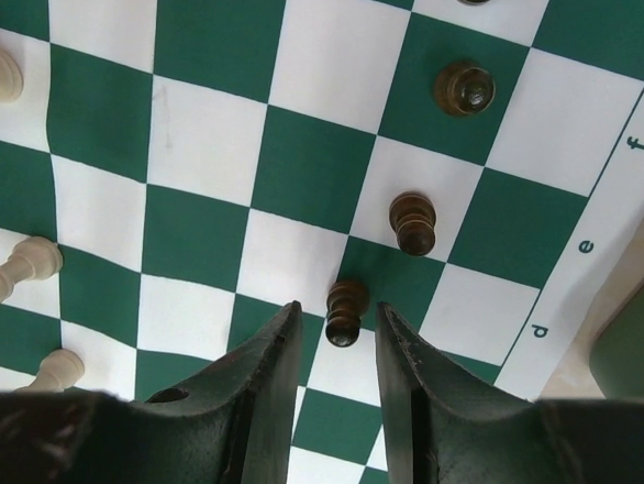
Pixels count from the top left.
> When the cream turned chessmen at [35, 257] is dragged toward the photo's centre, which side of it trails, right or left?
left
> Panning which way, left or right, would be a mistake if you want the cream turned chessmen centred in the shot?
right
